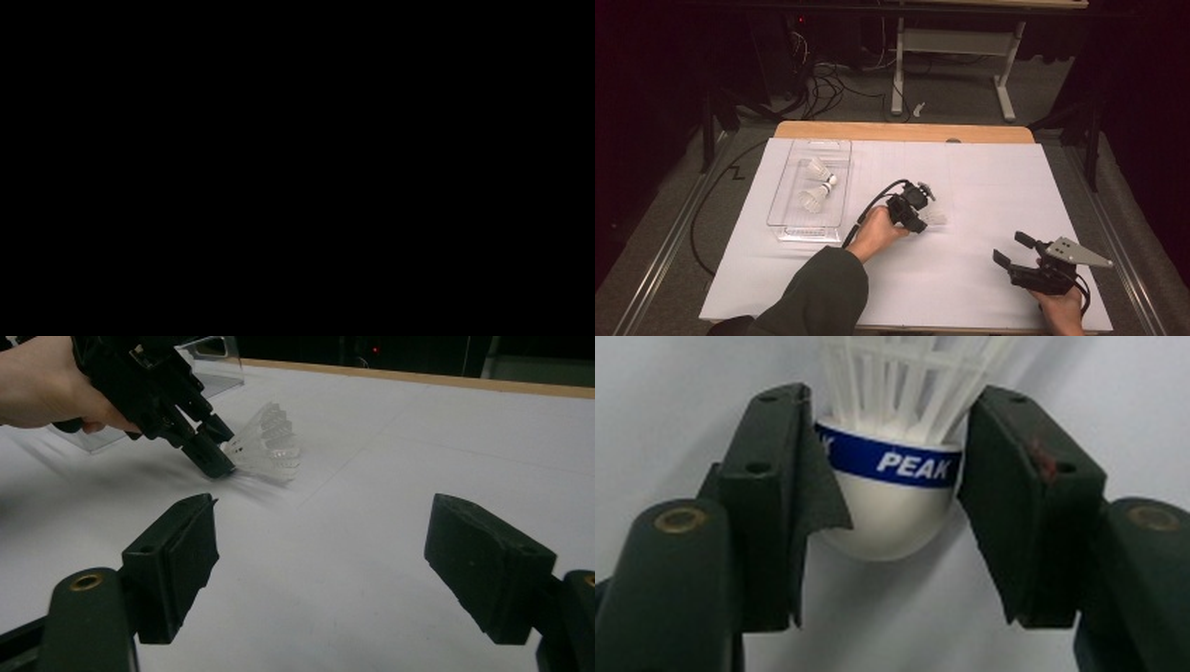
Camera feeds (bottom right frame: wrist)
Question: I want the one farther from the camera, the surface at (1007, 368) or the loose shuttlecock at (898, 365). Answer in a sentence.
Answer: Measured from the camera, the farther of the surface at (1007, 368) and the loose shuttlecock at (898, 365) is the surface at (1007, 368).

Question: please estimate depth for the surface at (973, 471)
I need it in cm. Use a full sentence.
Answer: The distance from the camera to the surface at (973, 471) comes out to 9.3 cm.

Question: Is the distance from the camera to the surface at (1025, 665) smaller than the distance from the camera to the surface at (1041, 600)?
Answer: no

Question: How far into the scene is the surface at (671, 453), counting from the camera (cm)? Answer in a sentence.
Answer: Relative to the camera, the surface at (671, 453) sits at a depth of 10.6 cm.

Question: I want to know how far the loose shuttlecock at (898, 365) is from the surface at (1041, 600). I need it in cm. Answer in a sentence.
Answer: The loose shuttlecock at (898, 365) and the surface at (1041, 600) are 3.8 cm apart.

Question: What's the spatial distance between the surface at (973, 471) and the surface at (1105, 350) (cm)? Answer in a sentence.
Answer: Between the surface at (973, 471) and the surface at (1105, 350), the distance is 4.6 cm.

Question: Distance from the surface at (1025, 665) to the surface at (596, 399) (cm)? Answer in a sentence.
Answer: In the real scene, the surface at (596, 399) and the surface at (1025, 665) are separated by 9.9 cm, point to point.

Question: Please tell me the depth of the surface at (1105, 350) as seen from the camera. I need it in cm. Tell me briefly.
Answer: The surface at (1105, 350) is at a depth of 11.5 cm.

